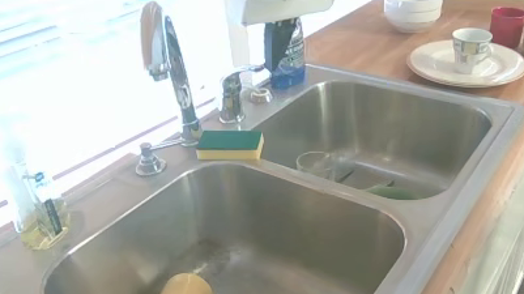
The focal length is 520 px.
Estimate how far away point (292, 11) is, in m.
0.802
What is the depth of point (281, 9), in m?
0.783
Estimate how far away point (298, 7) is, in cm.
80.7
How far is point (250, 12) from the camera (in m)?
0.738
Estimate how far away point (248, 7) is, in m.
0.731
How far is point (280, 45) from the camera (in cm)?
84.0
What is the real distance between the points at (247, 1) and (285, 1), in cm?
7.6
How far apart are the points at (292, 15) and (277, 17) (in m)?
0.030
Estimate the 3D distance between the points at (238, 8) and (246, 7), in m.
0.012
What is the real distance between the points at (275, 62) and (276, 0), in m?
0.117
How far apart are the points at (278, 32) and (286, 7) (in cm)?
4.5
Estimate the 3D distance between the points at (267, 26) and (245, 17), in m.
0.085
